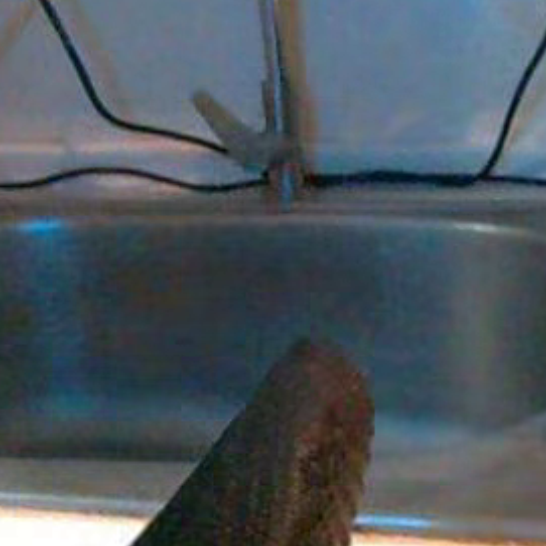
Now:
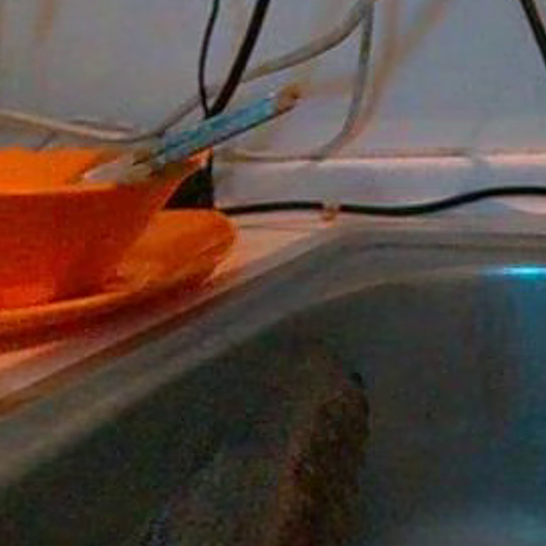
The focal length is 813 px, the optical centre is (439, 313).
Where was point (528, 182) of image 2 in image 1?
[104, 163]
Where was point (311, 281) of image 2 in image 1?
out of view
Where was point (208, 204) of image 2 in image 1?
out of view
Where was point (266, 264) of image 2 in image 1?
out of view
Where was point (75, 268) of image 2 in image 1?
out of view
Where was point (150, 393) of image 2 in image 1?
out of view
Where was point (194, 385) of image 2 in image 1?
out of view
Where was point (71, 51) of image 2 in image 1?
out of view
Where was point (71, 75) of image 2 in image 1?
out of view
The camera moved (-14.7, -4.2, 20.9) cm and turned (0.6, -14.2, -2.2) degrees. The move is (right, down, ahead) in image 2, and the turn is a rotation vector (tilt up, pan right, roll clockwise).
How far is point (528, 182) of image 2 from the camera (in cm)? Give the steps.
Match in image 1: (104, 163)
Lens distortion: small
Without the rotation = (104, 163) rotated by (-0.6, 14.2, 2.2) degrees = (328, 173)
Parallax in x = 328 − 528 = -200 px
Pixels from centre = 328 − 439 = -111 px
Depth = (focal length × move right − pixels from centre × move ahead) ÷ parallax = (813 × (-14.7) − (-111) × 20.9) ÷ (-200) = (-11951.1 − (-2319.9)) ÷ (-200) = -9631.2 ÷ (-200) = 48.2 cm
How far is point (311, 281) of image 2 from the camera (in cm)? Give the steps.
Match in image 1: out of view, so can't triangulate
Depth ≈ 40.7 cm
